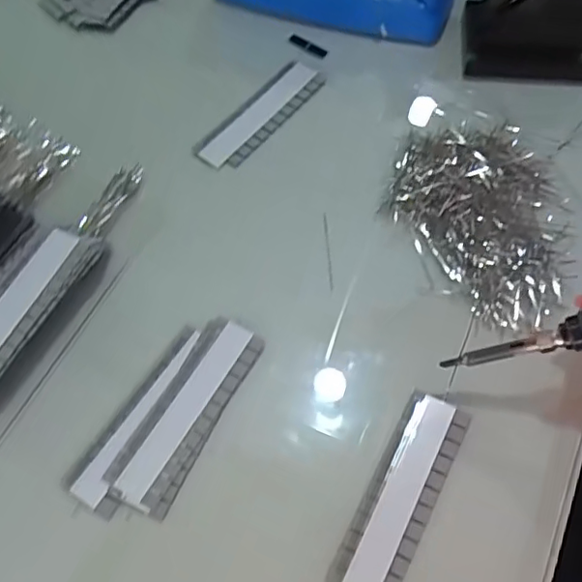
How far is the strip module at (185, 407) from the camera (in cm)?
37.8
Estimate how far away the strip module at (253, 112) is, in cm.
48.2
